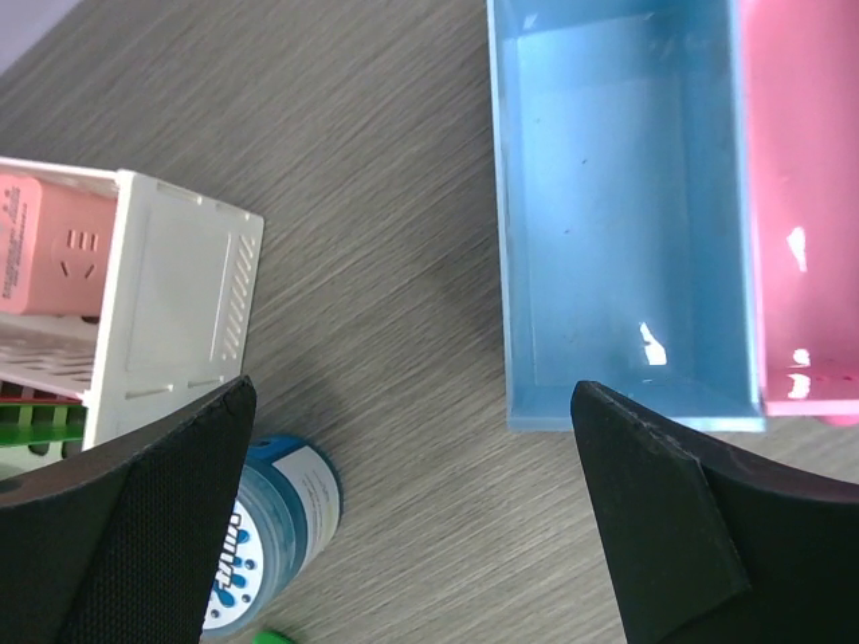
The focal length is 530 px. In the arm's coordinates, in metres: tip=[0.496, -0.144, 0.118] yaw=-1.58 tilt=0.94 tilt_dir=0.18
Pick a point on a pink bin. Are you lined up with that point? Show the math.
Pink bin: pixel (800, 43)
Spot straight below the gripper: (473, 371)
Gap right in the image ≈ 0.137 m
Gap up in the image ≈ 0.136 m
Image right, in the arm's axes = (cos(yaw), sin(yaw)) = (cos(-1.58), sin(-1.58)) = (-0.009, -1.000)
Image up, in the arm's axes = (-sin(yaw), cos(yaw)) = (1.000, -0.009)
Move = gap right * image right + gap up * image up = 0.137 * (-0.009, -1.000) + 0.136 * (1.000, -0.009) = (0.135, -0.138) m
Goal = tip + move = (0.496, -0.144) + (0.135, -0.138) = (0.631, -0.282) m
Length of the move = sqrt(0.135^2 + (-0.138)^2) = 0.193 m
Lined up (within 0.02 m)? 0.193 >= 0.02, so no
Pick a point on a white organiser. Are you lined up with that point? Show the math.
White organiser: pixel (165, 342)
Spot straight below the gripper: (473, 371)
Gap right in the image ≈ -0.117 m
Gap up in the image ≈ 0.013 m
Image right, in the arm's axes = (cos(yaw), sin(yaw)) = (cos(-1.58), sin(-1.58)) = (-0.009, -1.000)
Image up, in the arm's axes = (-sin(yaw), cos(yaw)) = (1.000, -0.009)
Move = gap right * image right + gap up * image up = -0.117 * (-0.009, -1.000) + 0.013 * (1.000, -0.009) = (0.014, 0.117) m
Goal = tip + move = (0.496, -0.144) + (0.014, 0.117) = (0.510, -0.027) m
Length of the move = sqrt(0.014^2 + 0.117^2) = 0.118 m
Lined up (within 0.02 m)? 0.118 >= 0.02, so no
